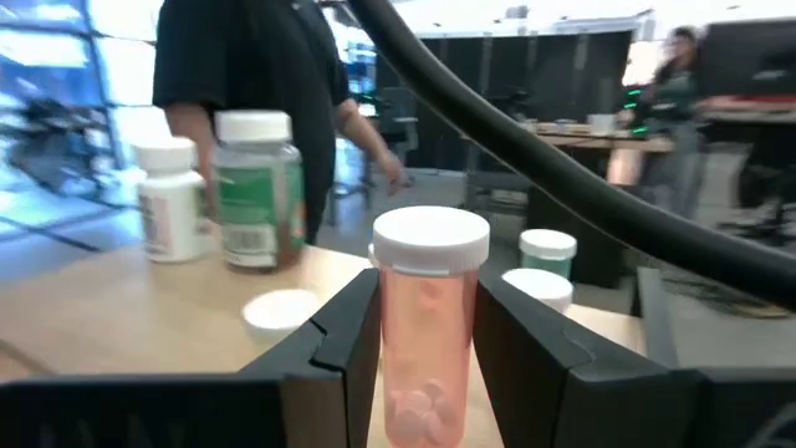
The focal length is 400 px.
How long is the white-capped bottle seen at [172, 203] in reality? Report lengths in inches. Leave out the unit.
3.8
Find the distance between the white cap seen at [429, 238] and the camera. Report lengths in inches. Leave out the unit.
3.5
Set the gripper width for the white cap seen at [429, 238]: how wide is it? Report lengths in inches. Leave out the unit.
1.0
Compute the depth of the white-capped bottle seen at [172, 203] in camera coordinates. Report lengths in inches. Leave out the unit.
12.0
